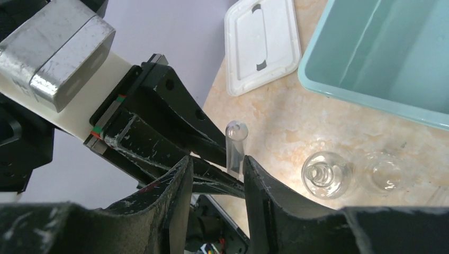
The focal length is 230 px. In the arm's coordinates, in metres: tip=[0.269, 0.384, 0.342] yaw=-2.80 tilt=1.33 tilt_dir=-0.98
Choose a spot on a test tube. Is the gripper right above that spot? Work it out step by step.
Test tube: pixel (234, 163)
Going straight down, the gripper lands at: (237, 164)
Gap right in the picture ~ -0.004 m
Gap up in the picture ~ 0.000 m
Picture right, in the arm's axes = (cos(yaw), sin(yaw)) = (cos(-2.80), sin(-2.80)) = (-0.942, -0.335)
Picture up, in the arm's axes = (-sin(yaw), cos(yaw)) = (0.335, -0.942)
Move = gap right * picture right + gap up * picture up = -0.004 * (-0.942, -0.335) + 0.000 * (0.335, -0.942) = (0.004, 0.001) m
Target = tip + move = (0.269, 0.384) + (0.004, 0.001) = (0.273, 0.385) m
Distance to move = sqrt(0.004**2 + 0.001**2) = 0.004 m
Lined up (within 0.02 m)? 0.004 < 0.02, so yes
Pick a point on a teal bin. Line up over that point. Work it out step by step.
Teal bin: pixel (375, 63)
Going straight down, the gripper lands at: (237, 164)
Gap right in the picture ~ 0.062 m
Gap up in the picture ~ 0.205 m
Picture right, in the arm's axes = (cos(yaw), sin(yaw)) = (cos(-2.80), sin(-2.80)) = (-0.942, -0.335)
Picture up, in the arm's axes = (-sin(yaw), cos(yaw)) = (0.335, -0.942)
Move = gap right * picture right + gap up * picture up = 0.062 * (-0.942, -0.335) + 0.205 * (0.335, -0.942) = (0.010, -0.214) m
Target = tip + move = (0.269, 0.384) + (0.010, -0.214) = (0.279, 0.170) m
Distance to move = sqrt(0.010**2 + (-0.214)**2) = 0.214 m
Lined up before the move (within 0.02 m)? 0.214 >= 0.02, so no
